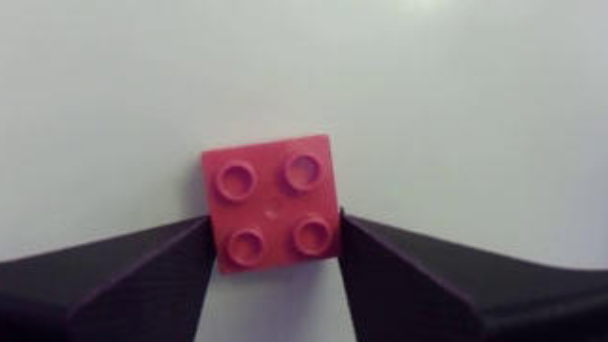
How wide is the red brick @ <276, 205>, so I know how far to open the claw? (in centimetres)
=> 3.0 centimetres.
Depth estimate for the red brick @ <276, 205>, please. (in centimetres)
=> 9.7 centimetres.
